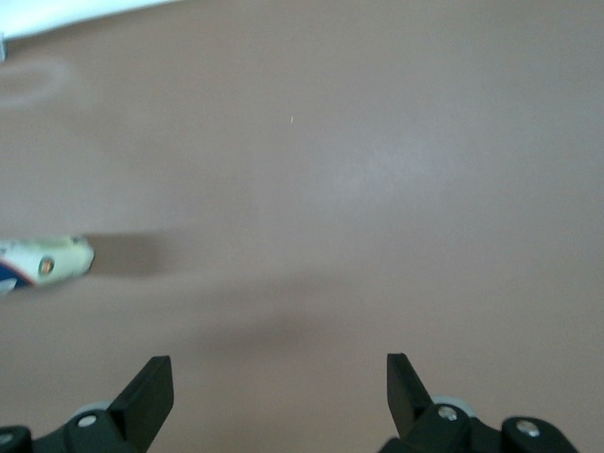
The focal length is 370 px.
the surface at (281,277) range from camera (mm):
621
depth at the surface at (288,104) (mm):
613
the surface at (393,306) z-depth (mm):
607
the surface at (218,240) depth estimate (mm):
628
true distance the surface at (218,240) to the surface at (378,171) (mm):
295
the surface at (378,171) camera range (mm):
603
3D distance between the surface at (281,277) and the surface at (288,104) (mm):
293
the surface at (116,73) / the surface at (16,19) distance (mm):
185
